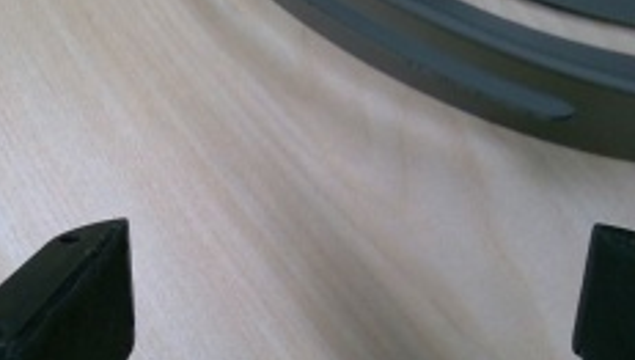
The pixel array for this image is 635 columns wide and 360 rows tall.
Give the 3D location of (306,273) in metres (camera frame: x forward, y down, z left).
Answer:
(0.154, 0.024, 0.003)

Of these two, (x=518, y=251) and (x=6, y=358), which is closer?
(x=6, y=358)

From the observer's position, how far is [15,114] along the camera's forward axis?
169mm

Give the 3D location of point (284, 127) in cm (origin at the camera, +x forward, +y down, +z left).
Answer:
(16.2, -1.4, 0.9)

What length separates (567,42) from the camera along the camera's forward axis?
0.158m

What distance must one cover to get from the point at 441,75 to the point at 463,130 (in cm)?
2.0

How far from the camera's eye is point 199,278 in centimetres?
15.6

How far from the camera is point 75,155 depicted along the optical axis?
16.6cm

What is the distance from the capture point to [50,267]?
0.077 m

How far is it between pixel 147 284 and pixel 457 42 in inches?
3.87

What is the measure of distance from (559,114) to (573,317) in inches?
1.98

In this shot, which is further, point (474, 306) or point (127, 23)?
point (127, 23)

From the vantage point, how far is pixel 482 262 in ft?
0.495

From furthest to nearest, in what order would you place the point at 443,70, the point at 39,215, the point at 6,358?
the point at 39,215
the point at 443,70
the point at 6,358

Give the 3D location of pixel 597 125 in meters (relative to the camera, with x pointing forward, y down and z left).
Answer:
(0.136, -0.012, -0.063)

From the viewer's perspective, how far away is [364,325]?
15.1cm

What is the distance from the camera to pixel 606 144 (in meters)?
0.145

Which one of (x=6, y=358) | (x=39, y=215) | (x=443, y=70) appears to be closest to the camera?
(x=6, y=358)

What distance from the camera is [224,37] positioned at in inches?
6.63

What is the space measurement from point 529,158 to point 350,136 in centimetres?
4.6

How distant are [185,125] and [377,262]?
2.53 inches

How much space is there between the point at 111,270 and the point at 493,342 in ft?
0.329

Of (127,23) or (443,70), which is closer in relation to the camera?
(443,70)
